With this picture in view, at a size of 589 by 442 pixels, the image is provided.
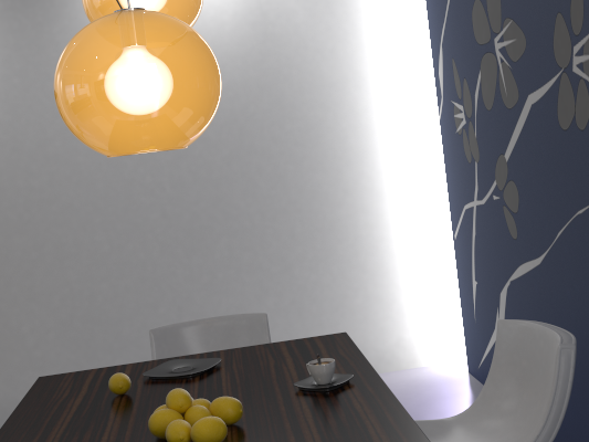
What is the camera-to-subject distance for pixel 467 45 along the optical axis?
16.3 feet

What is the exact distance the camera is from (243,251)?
6.07m

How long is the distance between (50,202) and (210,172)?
3.18 feet

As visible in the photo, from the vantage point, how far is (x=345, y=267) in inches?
241

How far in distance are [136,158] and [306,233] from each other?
1135 millimetres

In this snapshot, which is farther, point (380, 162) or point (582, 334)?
point (380, 162)

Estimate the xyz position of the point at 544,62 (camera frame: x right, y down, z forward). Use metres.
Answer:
(1.01, -0.64, 3.91)

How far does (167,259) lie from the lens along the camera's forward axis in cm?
603

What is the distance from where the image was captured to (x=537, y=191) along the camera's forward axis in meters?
4.21

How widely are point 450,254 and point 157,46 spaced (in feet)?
14.5

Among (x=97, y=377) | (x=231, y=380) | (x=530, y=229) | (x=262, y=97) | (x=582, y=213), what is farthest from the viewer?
(x=262, y=97)

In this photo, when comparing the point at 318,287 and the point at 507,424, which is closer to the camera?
the point at 507,424

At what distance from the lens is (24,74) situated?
5.88 meters

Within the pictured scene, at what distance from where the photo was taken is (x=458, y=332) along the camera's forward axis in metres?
6.22

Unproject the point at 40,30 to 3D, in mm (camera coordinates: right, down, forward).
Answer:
(-1512, -1137, 5866)

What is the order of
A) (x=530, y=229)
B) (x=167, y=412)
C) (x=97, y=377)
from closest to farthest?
(x=167, y=412) < (x=97, y=377) < (x=530, y=229)

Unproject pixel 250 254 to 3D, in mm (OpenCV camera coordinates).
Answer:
(-270, 206, 6072)

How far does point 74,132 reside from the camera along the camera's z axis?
208 centimetres

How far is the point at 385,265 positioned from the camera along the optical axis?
615 cm

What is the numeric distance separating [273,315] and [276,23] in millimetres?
1800

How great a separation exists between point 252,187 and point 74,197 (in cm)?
107

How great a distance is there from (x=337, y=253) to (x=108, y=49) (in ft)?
13.9
